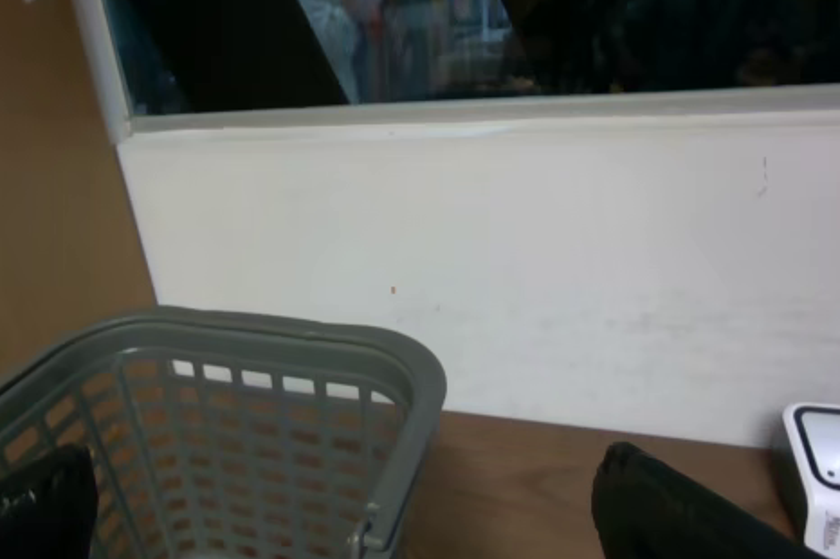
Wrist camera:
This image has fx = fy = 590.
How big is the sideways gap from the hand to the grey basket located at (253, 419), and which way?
left 7cm
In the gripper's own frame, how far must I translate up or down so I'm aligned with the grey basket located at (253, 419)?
down 23cm
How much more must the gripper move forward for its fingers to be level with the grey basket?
28cm
